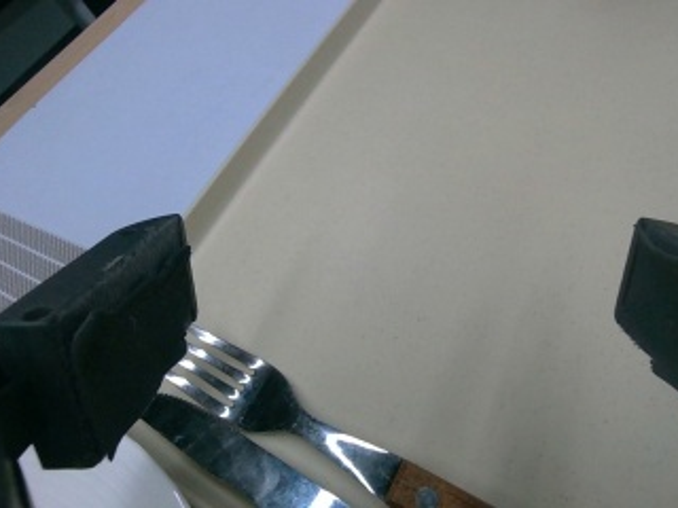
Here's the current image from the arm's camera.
Checking: how far is pixel x=208, y=449 from my camera right now in inches?
6.1 inches
What is the true 3D distance from pixel x=541, y=172 to pixel x=208, y=449 in inches?
6.3 inches
Measure pixel x=583, y=377 to pixel x=662, y=280, straight line. I need it in inches.
2.8 inches
What distance is pixel x=49, y=180 from the camera at in inches?
11.4 inches
whether pixel x=564, y=348 is farther from the viewer than pixel x=541, y=172
nope
From the camera's point of view, which is nearer: pixel x=583, y=377 or pixel x=662, y=280?
pixel x=662, y=280
